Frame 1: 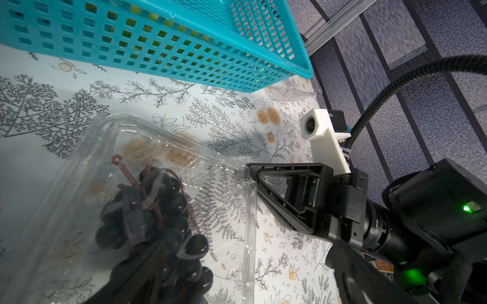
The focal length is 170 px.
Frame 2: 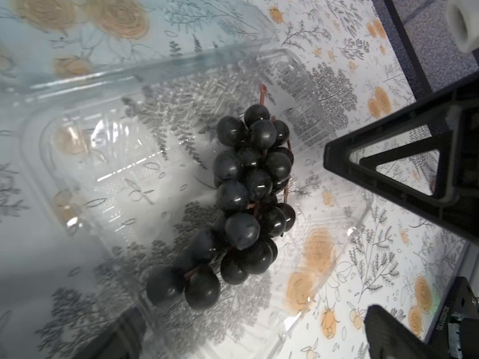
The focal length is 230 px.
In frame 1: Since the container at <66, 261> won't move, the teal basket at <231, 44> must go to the left in the image to meet it.
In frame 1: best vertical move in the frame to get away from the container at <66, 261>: up
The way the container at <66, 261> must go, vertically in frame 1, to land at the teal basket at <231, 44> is up.
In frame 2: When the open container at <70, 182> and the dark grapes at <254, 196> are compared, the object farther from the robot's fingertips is the open container.
